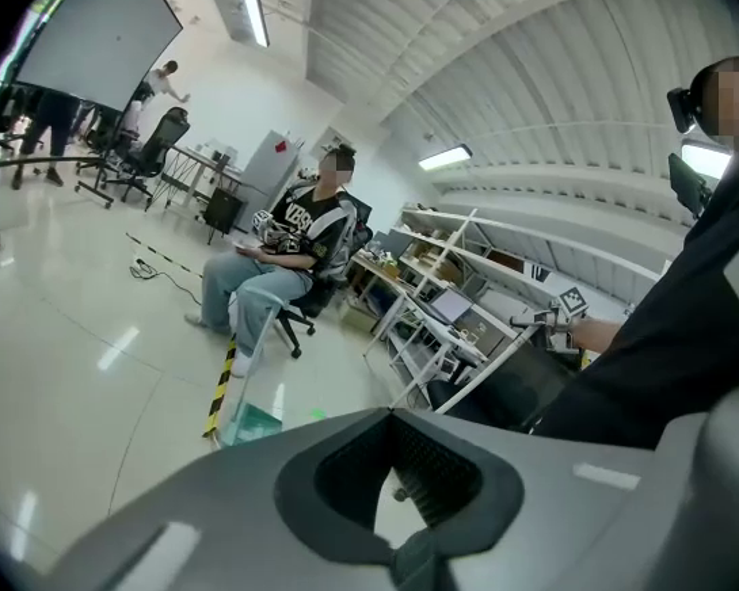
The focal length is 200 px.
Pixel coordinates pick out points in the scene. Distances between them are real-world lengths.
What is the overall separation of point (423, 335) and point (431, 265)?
0.981m

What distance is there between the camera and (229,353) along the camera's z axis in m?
1.043

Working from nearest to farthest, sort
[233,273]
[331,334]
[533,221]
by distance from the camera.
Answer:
1. [233,273]
2. [331,334]
3. [533,221]

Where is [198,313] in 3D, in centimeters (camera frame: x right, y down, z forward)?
(-108.9, 9.8, 111.0)

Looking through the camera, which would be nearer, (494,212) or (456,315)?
(456,315)

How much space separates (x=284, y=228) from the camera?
1111 mm

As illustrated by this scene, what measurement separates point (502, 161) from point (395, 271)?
2.247m

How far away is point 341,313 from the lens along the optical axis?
2.521m

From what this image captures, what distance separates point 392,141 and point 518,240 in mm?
3030

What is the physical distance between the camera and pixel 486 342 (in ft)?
5.477

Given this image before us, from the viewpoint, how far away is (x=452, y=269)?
8.088 ft

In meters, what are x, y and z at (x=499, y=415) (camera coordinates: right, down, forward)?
(0.797, 0.737, 0.993)

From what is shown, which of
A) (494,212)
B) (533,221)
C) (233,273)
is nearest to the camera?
(233,273)

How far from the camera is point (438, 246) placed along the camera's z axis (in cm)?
259.7

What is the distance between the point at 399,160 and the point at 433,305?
129.21 inches

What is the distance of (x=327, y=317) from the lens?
7.500 feet

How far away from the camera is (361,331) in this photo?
2510 millimetres

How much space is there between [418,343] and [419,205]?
96.32 inches

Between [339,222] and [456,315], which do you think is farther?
[456,315]

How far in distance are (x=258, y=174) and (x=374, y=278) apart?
2.445 metres

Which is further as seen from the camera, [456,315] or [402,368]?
[402,368]

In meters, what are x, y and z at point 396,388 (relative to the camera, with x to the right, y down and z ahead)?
(0.248, 0.874, 1.794)

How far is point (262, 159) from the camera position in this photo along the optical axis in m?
2.556
